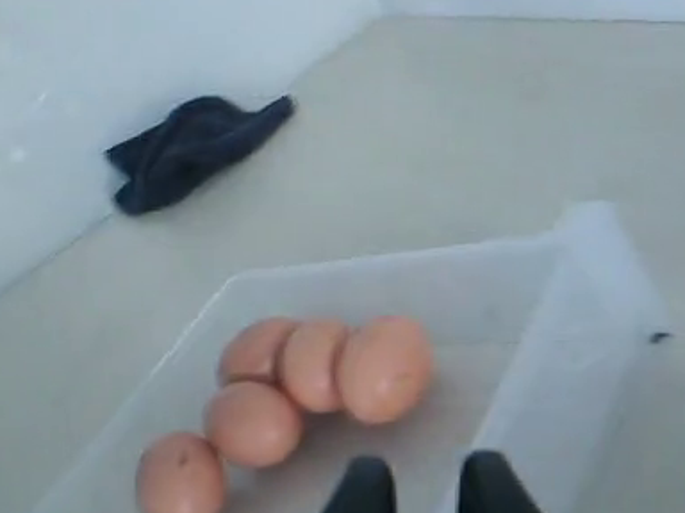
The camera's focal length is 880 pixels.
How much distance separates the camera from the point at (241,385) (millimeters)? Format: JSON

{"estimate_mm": 449}

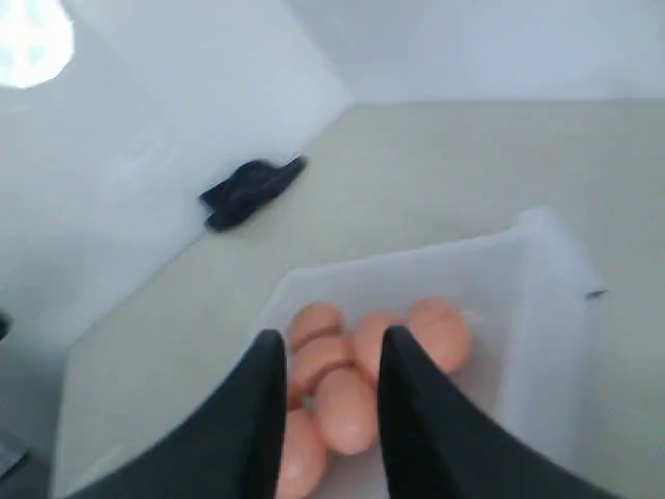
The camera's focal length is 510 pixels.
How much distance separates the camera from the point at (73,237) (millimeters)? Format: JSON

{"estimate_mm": 820}

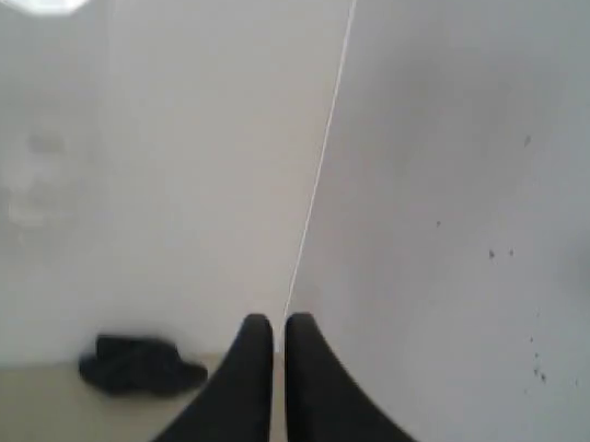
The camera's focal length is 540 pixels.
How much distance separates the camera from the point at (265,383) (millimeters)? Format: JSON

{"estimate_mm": 89}

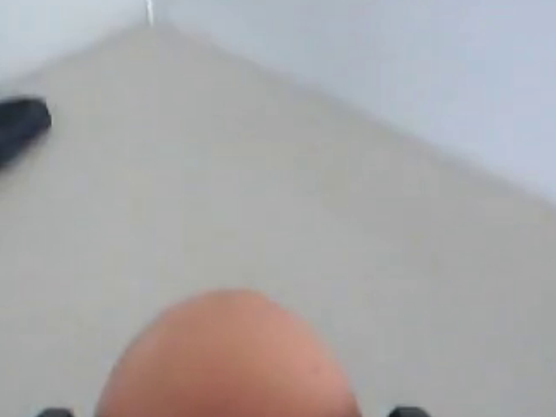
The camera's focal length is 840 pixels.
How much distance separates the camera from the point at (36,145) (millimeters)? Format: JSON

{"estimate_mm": 660}

